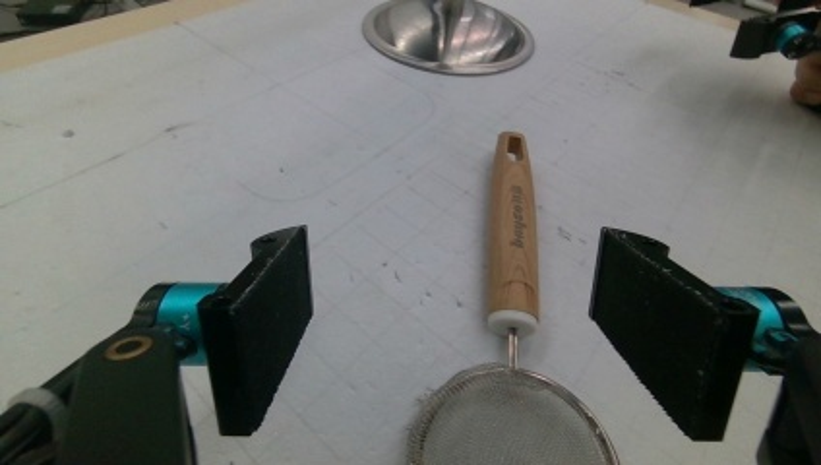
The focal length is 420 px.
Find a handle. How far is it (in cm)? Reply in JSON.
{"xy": [514, 250], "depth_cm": 18.8}
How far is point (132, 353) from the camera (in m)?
0.062
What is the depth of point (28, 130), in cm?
24.3
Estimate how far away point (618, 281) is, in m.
0.093
